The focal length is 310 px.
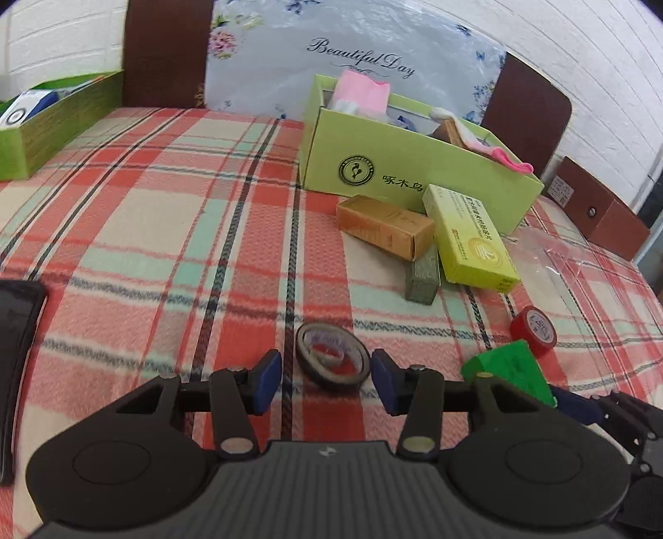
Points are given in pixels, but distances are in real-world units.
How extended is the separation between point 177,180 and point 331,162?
15.5cm

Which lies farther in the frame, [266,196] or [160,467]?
[266,196]

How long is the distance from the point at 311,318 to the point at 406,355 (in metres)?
0.07

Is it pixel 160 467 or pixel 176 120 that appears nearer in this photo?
pixel 160 467

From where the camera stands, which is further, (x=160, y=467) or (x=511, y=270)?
(x=511, y=270)

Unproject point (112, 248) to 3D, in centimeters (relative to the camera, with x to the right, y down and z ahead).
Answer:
(-16.4, -2.4, 19.4)

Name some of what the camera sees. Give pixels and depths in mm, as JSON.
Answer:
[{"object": "plaid cover", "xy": [144, 215], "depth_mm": 227}]

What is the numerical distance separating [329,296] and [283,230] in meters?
0.08

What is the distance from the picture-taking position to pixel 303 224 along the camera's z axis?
0.27 m

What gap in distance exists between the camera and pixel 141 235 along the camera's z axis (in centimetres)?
21.2

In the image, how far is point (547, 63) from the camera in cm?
37.5

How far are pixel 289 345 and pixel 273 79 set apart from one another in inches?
17.19

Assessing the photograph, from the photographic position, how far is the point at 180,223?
232 mm

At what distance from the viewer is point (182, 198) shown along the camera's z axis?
254mm

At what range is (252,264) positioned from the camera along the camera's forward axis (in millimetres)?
221

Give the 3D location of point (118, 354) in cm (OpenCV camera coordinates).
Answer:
(-12.1, 4.3, 14.5)

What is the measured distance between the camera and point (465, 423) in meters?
0.17

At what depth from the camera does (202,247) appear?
221 mm
